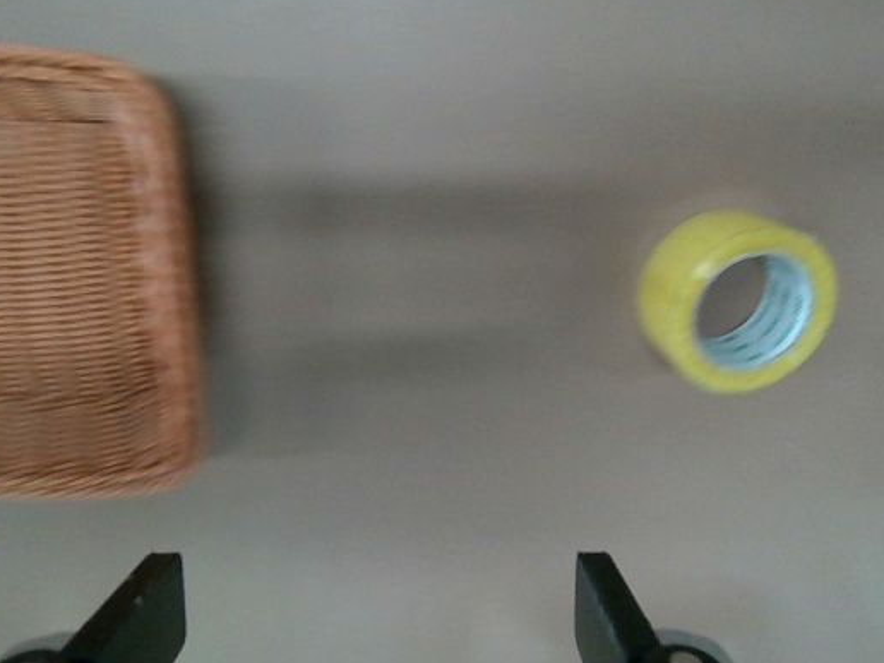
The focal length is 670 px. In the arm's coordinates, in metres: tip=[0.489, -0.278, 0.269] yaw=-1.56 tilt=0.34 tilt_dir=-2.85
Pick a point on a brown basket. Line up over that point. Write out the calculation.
Brown basket: at (76, 276)
Where the gripper would land: (362, 244)
Offset right in the picture ~ -0.169 m
Offset up in the picture ~ -0.010 m
Picture right, in the arm's axes = (cos(yaw), sin(yaw)) = (cos(-1.56), sin(-1.56)) = (0.011, -1.000)
Picture up, in the arm's axes = (-sin(yaw), cos(yaw)) = (1.000, 0.011)
Move = offset right * picture right + offset up * picture up = -0.169 * (0.011, -1.000) + (-0.010) * (1.000, 0.011) = (-0.012, 0.169) m
Goal = tip + move = (0.489, -0.278) + (-0.012, 0.169) = (0.477, -0.109) m
Length of the move = sqrt((-0.012)**2 + 0.169**2) = 0.169 m
Lined up already (within 0.02 m)? 0.169 >= 0.02, so no
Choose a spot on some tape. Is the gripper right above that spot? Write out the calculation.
Tape: at (739, 302)
Where the gripper would land: (362, 244)
Offset right in the picture ~ 0.253 m
Offset up in the picture ~ -0.056 m
Picture right, in the arm's axes = (cos(yaw), sin(yaw)) = (cos(-1.56), sin(-1.56)) = (0.011, -1.000)
Picture up, in the arm's axes = (-sin(yaw), cos(yaw)) = (1.000, 0.011)
Move = offset right * picture right + offset up * picture up = 0.253 * (0.011, -1.000) + (-0.056) * (1.000, 0.011) = (-0.053, -0.254) m
Goal = tip + move = (0.489, -0.278) + (-0.053, -0.254) = (0.436, -0.532) m
Length of the move = sqrt((-0.053)**2 + (-0.254)**2) = 0.259 m
Lined up (within 0.02 m)? 0.259 >= 0.02, so no
